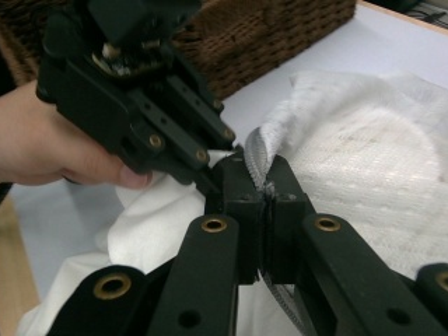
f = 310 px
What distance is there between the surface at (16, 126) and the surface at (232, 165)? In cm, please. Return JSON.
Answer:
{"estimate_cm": 14.3}
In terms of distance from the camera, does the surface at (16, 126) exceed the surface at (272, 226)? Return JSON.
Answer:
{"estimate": true}
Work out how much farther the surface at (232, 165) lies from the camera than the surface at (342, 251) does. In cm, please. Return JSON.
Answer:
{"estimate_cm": 3.7}
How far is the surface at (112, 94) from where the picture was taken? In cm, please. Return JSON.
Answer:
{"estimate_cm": 13.5}
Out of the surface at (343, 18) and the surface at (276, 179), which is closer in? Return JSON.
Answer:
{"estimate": "surface at (276, 179)"}
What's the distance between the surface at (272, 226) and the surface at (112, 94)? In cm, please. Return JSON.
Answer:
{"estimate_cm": 9.6}
